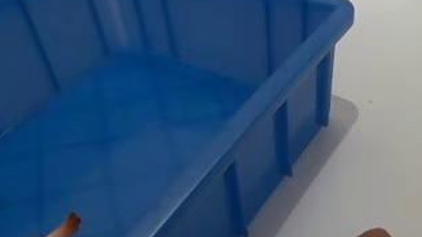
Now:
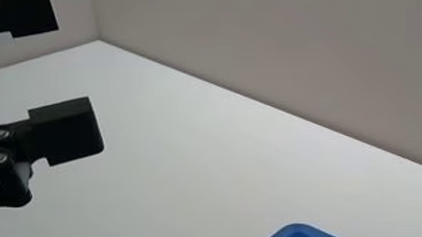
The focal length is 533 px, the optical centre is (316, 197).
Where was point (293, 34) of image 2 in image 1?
out of view
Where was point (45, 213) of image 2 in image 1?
out of view
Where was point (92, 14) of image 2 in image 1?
out of view
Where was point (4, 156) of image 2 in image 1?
out of view
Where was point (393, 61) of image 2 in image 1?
out of view
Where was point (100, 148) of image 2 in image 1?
out of view
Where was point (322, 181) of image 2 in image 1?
out of view
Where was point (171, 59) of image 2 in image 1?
out of view
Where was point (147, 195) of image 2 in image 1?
out of view
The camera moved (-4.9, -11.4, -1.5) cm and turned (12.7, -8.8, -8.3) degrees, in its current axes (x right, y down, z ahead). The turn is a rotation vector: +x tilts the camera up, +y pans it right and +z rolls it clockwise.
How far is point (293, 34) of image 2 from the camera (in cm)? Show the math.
Same point in image 1: out of view, so can't triangulate
Depth by eye ≈ 62.1 cm
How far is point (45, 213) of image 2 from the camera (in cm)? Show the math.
Same point in image 1: out of view, so can't triangulate
Depth by eye ≈ 49.5 cm
